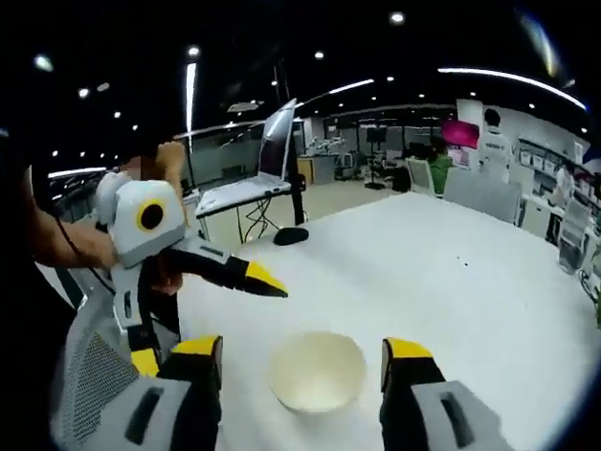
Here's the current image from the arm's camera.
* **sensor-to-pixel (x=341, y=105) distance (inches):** 192.1
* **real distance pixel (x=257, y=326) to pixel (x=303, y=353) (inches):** 7.0
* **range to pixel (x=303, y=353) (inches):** 5.7
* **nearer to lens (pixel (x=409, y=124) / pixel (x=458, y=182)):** pixel (x=458, y=182)
